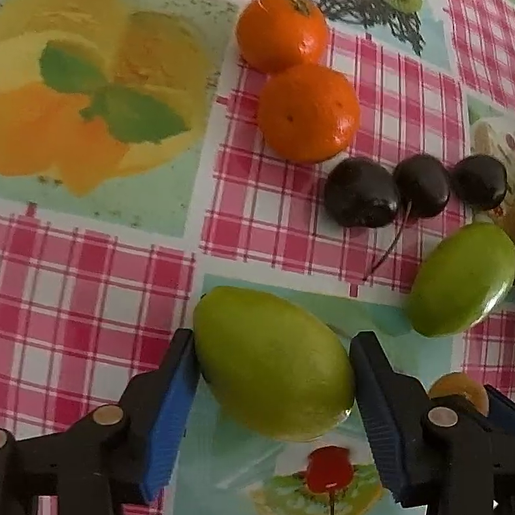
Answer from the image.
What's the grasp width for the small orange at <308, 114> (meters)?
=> About 0.037 m.
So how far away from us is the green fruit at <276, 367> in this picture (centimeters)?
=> About 10.1 cm.
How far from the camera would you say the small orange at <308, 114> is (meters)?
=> About 0.132 m.
